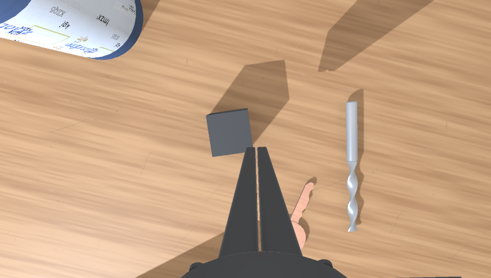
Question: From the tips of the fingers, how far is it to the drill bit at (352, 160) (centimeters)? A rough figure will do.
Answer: 8cm

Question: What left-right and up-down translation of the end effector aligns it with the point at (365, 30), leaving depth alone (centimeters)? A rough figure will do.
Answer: right 7cm; up 5cm

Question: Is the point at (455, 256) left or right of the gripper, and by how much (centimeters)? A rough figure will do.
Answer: right 14cm

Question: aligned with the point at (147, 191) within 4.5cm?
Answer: no

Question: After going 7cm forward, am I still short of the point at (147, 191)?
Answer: no

